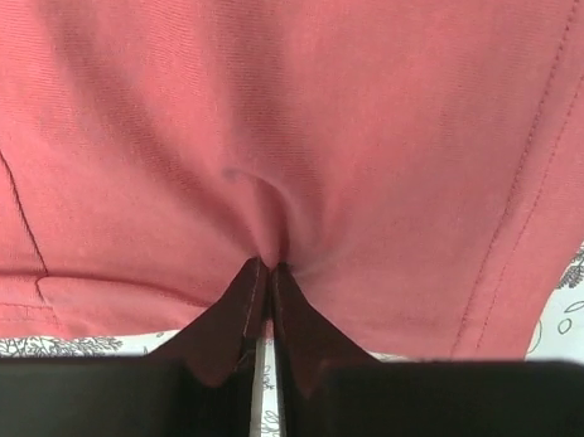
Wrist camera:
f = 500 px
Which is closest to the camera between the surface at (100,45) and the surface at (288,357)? surface at (288,357)
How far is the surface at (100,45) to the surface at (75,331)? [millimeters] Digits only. 103
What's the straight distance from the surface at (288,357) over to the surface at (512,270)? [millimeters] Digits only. 90
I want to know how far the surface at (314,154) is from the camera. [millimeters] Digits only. 124
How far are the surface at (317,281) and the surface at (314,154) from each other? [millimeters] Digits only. 43
